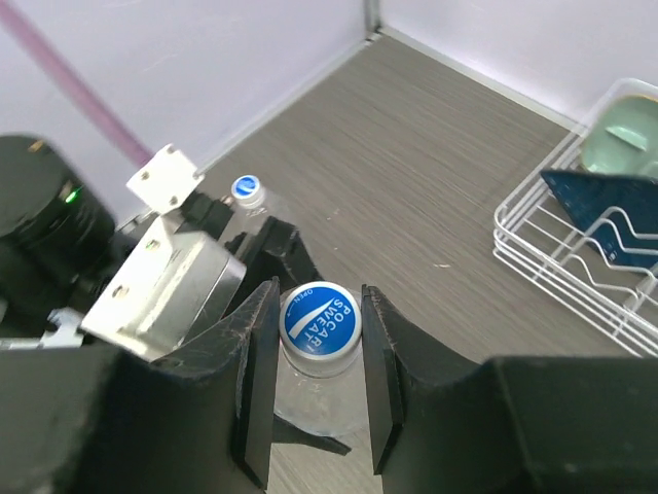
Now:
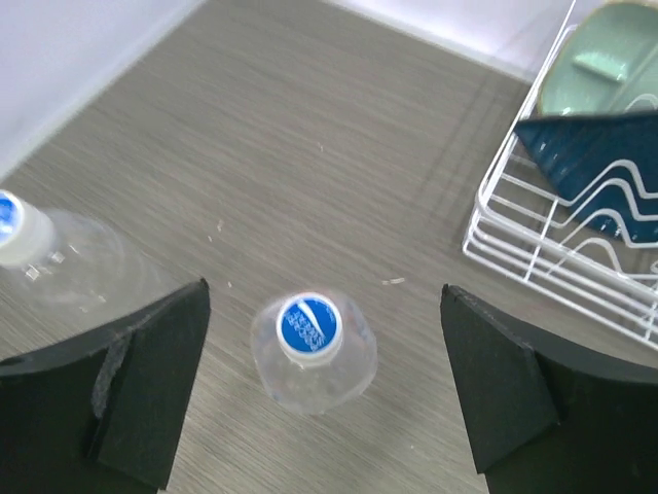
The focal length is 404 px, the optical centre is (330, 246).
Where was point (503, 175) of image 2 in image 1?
[539, 207]
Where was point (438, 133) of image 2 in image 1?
[500, 170]
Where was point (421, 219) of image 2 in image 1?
[471, 229]
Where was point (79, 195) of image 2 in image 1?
hidden
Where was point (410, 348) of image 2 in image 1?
[442, 309]
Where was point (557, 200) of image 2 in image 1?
[575, 230]
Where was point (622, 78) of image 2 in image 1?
[642, 148]
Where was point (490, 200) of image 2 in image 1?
[525, 223]
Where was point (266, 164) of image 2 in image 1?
[373, 176]
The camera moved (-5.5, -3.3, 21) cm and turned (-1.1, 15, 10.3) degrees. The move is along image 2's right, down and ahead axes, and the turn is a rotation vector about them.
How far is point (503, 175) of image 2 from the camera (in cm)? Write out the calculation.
Match in image 1: (539, 207)
Lens distortion: small
Corrected for the turn = (539, 207) rotated by (1.1, -15, -10.3) degrees = (410, 178)
Shift in x = 410 - 503 = -93 px
Pixels from centre = 410 - 330 = 80 px
Depth = (focal length · move right - pixels from centre · move ahead) / shift = (404 · (-5.5) - 80 · 21) / (-93) = (-2222 - 1680) / (-93) = -3902 / (-93) = 42.0 cm
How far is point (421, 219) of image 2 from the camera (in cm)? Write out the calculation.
Match in image 1: (471, 229)
Lens distortion: small
Corrected for the turn = (471, 229) rotated by (1.1, -15, -10.3) degrees = (355, 208)
Shift in x = 355 - 421 = -66 px
Pixels from centre = 355 - 330 = 25 px
Depth = (focal length · move right - pixels from centre · move ahead) / shift = (404 · (-5.5) - 25 · 21) / (-66) = (-2222 - 525) / (-66) = -2747 / (-66) = 41.6 cm
